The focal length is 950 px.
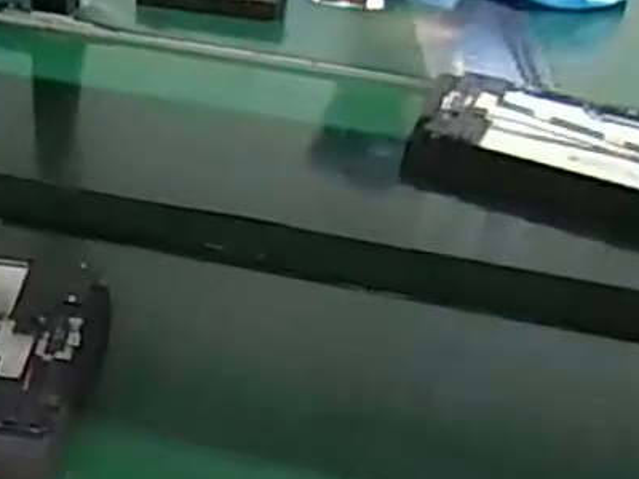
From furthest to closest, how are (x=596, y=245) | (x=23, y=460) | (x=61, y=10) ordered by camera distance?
(x=61, y=10), (x=596, y=245), (x=23, y=460)

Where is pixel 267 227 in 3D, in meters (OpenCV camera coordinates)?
(-0.038, -0.008, 0.673)

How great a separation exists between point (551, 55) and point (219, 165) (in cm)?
41.7

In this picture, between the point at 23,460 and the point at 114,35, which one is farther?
the point at 114,35

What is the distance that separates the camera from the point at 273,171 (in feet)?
3.491

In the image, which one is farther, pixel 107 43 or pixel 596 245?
pixel 107 43

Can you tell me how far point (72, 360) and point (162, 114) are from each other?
0.551m

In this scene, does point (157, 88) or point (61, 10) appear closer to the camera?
point (61, 10)

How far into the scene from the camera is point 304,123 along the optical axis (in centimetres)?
104.2

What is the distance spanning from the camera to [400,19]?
3.459 ft

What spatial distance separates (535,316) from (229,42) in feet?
1.603

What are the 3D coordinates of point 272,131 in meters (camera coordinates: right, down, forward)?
(-0.053, -0.117, 1.048)

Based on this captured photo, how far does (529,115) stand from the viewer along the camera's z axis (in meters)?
0.872

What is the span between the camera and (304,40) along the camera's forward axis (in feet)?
3.501

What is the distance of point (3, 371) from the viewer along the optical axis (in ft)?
1.677

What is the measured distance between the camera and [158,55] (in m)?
1.006

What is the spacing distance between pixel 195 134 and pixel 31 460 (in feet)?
2.034

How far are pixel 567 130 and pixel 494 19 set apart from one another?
364mm

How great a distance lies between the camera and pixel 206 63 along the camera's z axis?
1.022m

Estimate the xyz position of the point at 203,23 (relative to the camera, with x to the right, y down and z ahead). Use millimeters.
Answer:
(-127, -234, 1038)

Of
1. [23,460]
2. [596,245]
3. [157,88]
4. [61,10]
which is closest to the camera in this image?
[23,460]

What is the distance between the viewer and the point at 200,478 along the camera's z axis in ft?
1.670

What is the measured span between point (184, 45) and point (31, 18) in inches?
6.40
